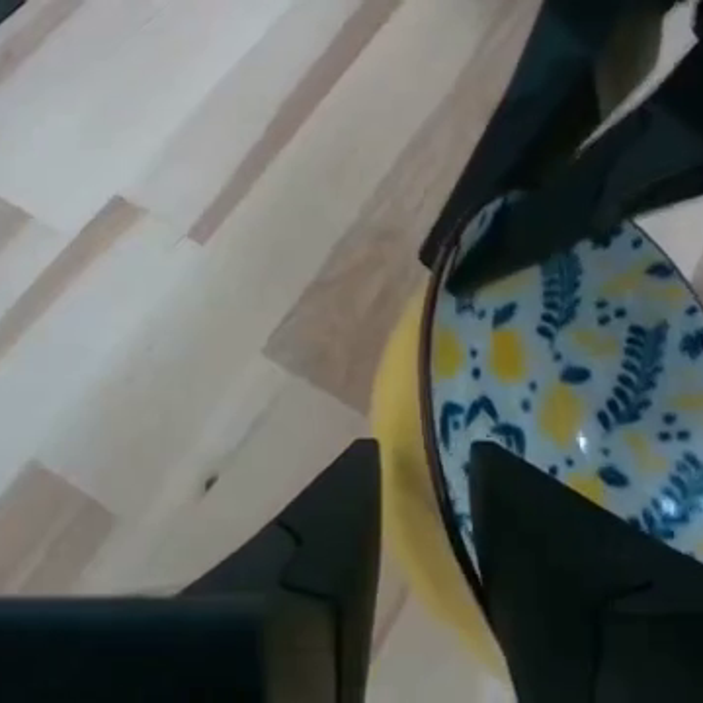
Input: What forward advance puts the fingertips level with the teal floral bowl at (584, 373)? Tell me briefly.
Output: Around 6.8 cm to go.
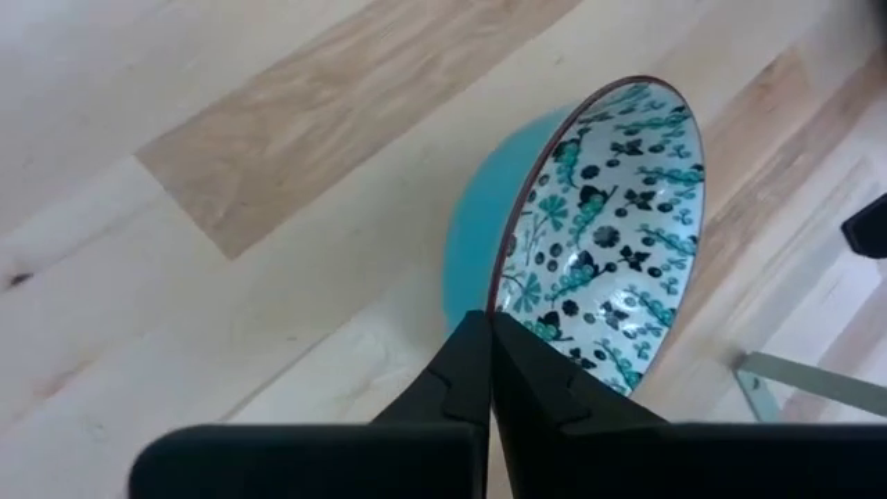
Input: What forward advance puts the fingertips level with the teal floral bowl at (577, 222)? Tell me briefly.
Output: Around 7.4 cm to go.
